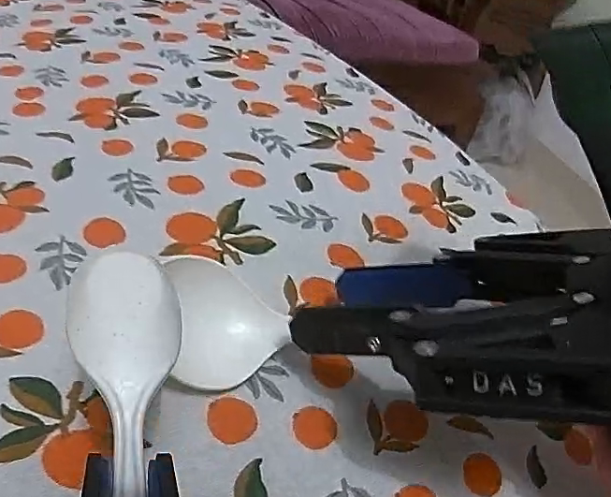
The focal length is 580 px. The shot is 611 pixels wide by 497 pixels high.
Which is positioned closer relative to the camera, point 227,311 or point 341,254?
point 227,311

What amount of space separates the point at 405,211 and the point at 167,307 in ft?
0.77

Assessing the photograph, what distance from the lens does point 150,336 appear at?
0.14 m

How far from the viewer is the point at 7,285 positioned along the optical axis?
0.749 ft

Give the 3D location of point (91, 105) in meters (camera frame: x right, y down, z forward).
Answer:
(-0.138, -0.100, 0.360)

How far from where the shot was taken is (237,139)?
0.37 meters

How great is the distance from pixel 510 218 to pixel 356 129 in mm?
130

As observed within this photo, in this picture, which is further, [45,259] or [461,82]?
[461,82]

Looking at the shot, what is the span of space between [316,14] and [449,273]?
30.79 inches

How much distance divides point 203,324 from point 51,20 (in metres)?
0.39

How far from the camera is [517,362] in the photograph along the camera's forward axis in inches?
5.74

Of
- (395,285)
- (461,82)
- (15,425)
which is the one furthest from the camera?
(461,82)

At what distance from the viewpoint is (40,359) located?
20.5 cm

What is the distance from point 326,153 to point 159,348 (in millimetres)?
264

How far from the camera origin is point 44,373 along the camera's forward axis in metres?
0.20

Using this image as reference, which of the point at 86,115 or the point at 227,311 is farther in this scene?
the point at 86,115

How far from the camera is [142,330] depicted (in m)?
0.14

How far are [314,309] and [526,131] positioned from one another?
1.71m

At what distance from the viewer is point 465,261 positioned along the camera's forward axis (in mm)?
235

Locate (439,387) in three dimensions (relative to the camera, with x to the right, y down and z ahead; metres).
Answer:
(0.040, 0.038, 0.161)

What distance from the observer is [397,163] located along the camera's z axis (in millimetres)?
405

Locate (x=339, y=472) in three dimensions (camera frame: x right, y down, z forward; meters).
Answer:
(0.016, 0.084, 0.210)

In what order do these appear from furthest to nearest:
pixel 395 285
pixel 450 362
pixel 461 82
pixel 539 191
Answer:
pixel 539 191 → pixel 461 82 → pixel 395 285 → pixel 450 362
